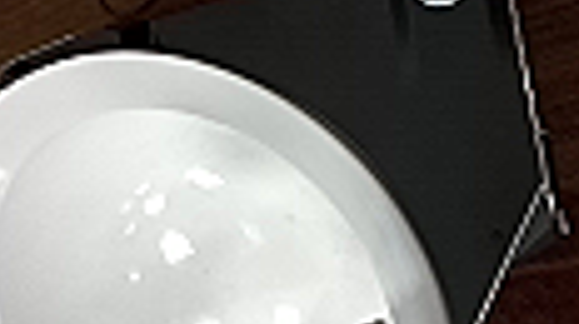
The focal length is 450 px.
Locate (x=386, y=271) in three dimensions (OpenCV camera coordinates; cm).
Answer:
(3.1, 3.5, 14.4)

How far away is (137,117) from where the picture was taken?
165mm

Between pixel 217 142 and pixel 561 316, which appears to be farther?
pixel 561 316

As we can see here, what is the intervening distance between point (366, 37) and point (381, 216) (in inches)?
11.39

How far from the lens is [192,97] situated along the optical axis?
0.518 ft

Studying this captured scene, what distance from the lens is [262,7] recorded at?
0.443 m

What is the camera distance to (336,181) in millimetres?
147

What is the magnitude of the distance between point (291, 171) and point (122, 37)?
17.33 inches

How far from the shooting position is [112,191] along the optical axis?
17.2 centimetres

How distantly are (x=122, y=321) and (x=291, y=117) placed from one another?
0.096m

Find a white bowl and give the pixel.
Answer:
[177, 241]

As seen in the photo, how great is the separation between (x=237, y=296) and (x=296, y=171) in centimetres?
4.8

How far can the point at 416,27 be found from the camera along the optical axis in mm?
377

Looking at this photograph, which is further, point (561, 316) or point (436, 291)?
point (561, 316)

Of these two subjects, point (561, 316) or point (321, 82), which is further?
point (561, 316)

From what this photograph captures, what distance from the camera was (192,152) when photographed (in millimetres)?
165

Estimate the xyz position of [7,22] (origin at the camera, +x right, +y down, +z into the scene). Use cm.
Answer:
(-52.7, -26.5, 90.1)

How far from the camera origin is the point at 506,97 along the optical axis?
356mm
